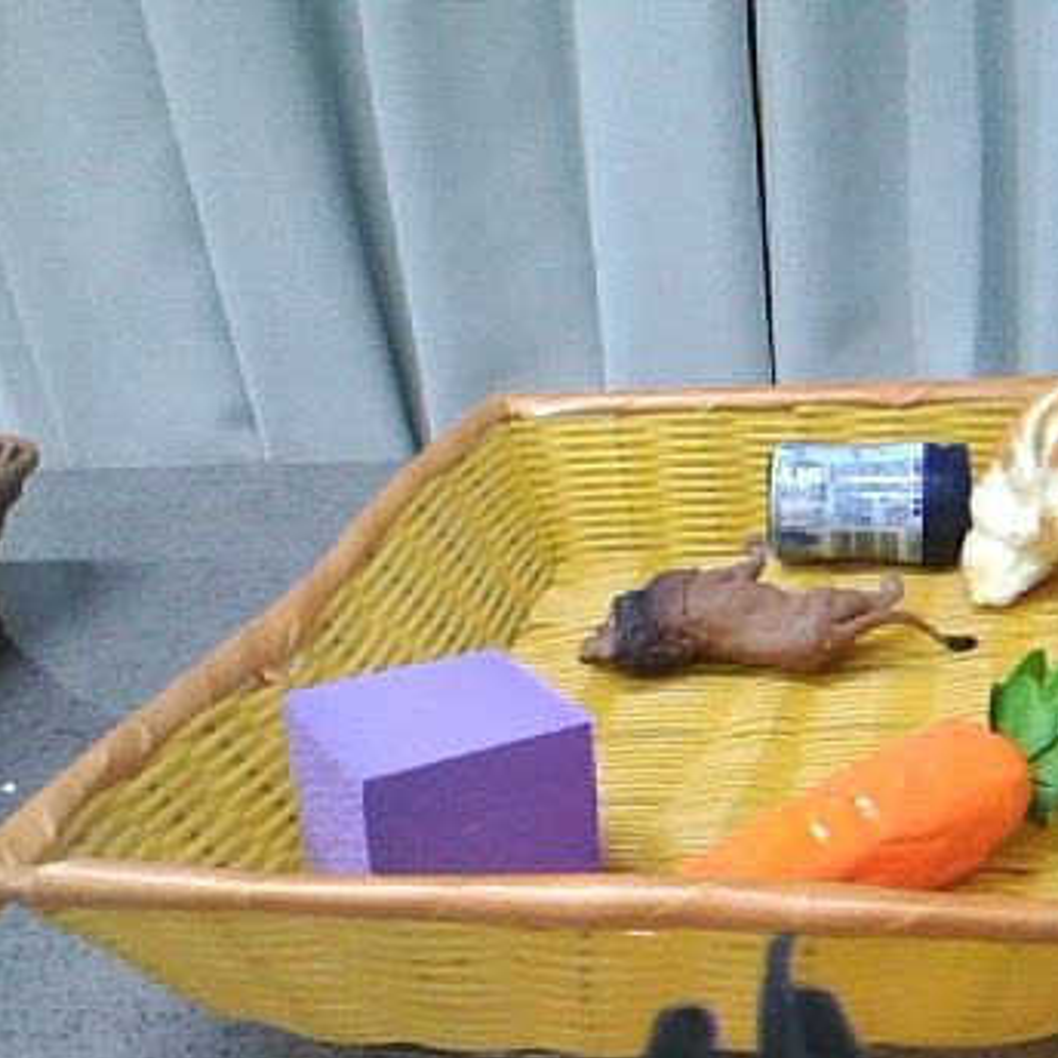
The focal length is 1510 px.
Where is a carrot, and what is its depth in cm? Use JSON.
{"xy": [921, 813], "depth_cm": 36.6}
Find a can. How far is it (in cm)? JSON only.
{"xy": [844, 499], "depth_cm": 60.0}
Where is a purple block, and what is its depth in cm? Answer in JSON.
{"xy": [435, 767], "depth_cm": 33.5}
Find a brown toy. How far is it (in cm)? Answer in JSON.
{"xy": [687, 616], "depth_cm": 52.9}
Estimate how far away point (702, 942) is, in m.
0.30
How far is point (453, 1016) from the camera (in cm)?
33.3
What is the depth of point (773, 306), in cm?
74.7
